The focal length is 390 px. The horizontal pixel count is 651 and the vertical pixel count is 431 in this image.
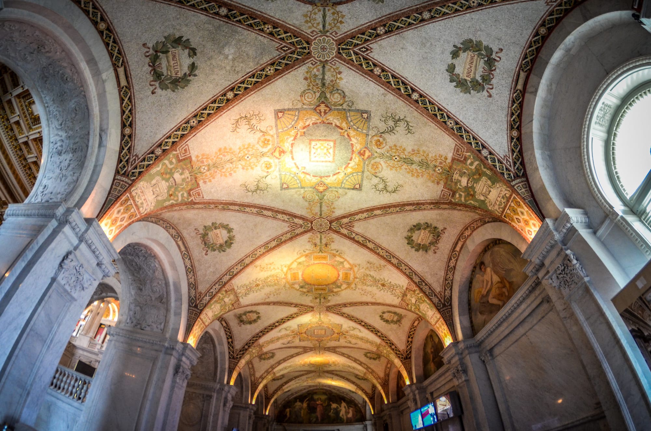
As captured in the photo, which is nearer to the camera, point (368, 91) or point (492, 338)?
point (368, 91)

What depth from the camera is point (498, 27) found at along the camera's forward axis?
531 cm

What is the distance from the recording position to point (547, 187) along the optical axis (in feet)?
18.1

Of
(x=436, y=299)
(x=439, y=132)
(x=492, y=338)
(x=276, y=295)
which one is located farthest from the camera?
(x=276, y=295)

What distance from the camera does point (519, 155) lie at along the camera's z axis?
19.7 feet

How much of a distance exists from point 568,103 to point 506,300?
12.9ft

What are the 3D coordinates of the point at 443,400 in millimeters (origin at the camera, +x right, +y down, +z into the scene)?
(3022, 4757, 9914)

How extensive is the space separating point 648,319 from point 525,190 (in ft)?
9.44

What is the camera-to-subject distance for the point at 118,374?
7.86 metres

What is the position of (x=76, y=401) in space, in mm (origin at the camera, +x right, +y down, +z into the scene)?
(-5136, 3841, 7977)

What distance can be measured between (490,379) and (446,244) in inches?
118

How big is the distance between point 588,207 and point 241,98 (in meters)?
5.29

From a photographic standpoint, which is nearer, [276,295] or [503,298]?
[503,298]

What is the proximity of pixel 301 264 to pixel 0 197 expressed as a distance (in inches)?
278

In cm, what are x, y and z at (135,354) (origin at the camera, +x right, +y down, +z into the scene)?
(-404, 297, 822)

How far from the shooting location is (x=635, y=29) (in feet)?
14.0

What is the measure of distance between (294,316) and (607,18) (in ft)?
36.2

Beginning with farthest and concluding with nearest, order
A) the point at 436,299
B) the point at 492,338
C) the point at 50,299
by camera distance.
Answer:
the point at 436,299
the point at 492,338
the point at 50,299

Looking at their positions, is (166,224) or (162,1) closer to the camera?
(162,1)

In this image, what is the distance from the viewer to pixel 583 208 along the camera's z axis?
510 centimetres

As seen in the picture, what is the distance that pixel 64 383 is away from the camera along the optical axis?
820 cm

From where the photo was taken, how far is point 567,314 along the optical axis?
5.00 meters

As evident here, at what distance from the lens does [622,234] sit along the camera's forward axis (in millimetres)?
4539
